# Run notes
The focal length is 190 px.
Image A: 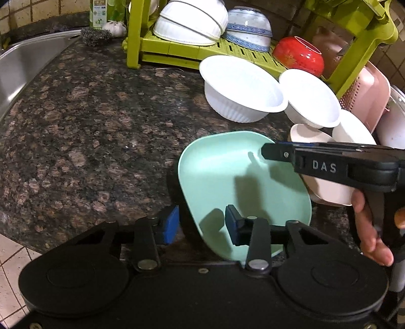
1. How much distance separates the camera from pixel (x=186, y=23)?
233 millimetres.
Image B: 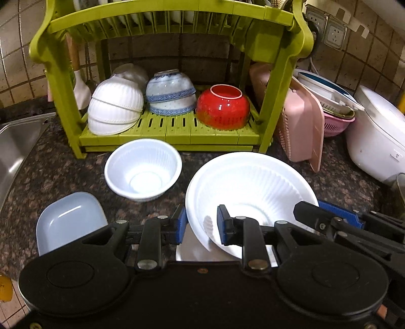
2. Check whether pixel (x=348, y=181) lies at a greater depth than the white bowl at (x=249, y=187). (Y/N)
Y.
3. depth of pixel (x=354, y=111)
425 millimetres.
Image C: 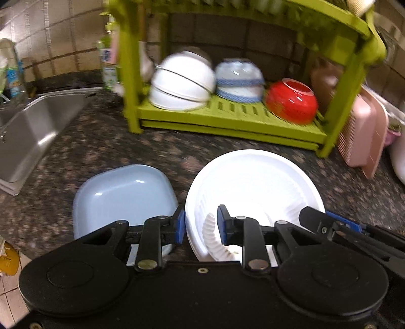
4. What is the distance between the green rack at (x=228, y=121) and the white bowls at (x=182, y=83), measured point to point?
110 millimetres.
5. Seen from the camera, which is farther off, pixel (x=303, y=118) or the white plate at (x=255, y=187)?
Pixel (x=303, y=118).
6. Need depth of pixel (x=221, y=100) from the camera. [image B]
358 millimetres.
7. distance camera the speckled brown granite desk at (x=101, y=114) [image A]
216 millimetres.
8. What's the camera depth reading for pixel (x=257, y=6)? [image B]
193 millimetres.
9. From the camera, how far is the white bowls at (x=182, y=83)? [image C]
313 millimetres.
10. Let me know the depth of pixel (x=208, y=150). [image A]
202 millimetres.
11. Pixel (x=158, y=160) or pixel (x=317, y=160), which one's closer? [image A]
Pixel (x=317, y=160).
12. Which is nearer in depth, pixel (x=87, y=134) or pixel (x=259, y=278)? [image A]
Pixel (x=259, y=278).
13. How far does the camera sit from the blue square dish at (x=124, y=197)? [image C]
249 millimetres.
